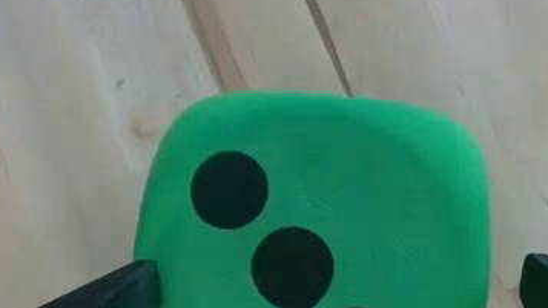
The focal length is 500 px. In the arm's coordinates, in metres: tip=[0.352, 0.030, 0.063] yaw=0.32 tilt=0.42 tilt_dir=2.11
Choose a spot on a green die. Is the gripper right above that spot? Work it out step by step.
Green die: at (315, 273)
Spot straight below the gripper: (352, 286)
Offset right in the picture ≈ -0.008 m
Offset up in the picture ≈ 0.004 m
Picture right, in the arm's axes = (cos(yaw), sin(yaw)) = (cos(0.32), sin(0.32)) = (0.949, 0.315)
Picture up, in the arm's axes = (-sin(yaw), cos(yaw)) = (-0.315, 0.949)
Move = offset right × picture right + offset up × picture up = -0.008 × (0.949, 0.315) + 0.004 × (-0.315, 0.949) = (-0.009, 0.001) m
Goal = tip + move = (0.352, 0.030) + (-0.009, 0.001) = (0.343, 0.031) m
Distance to move = √((-0.009)² + 0.001²) = 0.009 m
Lined up (within 0.02 m)? 0.009 < 0.02, so yes
